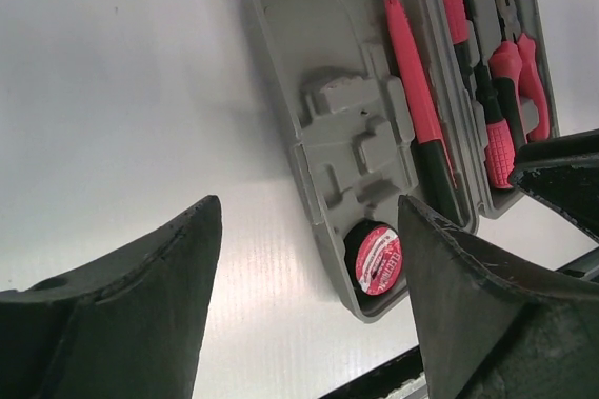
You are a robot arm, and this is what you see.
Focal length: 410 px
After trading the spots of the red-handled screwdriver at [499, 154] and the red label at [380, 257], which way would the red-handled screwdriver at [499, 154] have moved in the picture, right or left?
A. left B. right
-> A
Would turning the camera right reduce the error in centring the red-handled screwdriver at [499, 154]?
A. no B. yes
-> B
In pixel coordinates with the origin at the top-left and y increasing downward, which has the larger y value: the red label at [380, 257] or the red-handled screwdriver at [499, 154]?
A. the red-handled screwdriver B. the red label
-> B
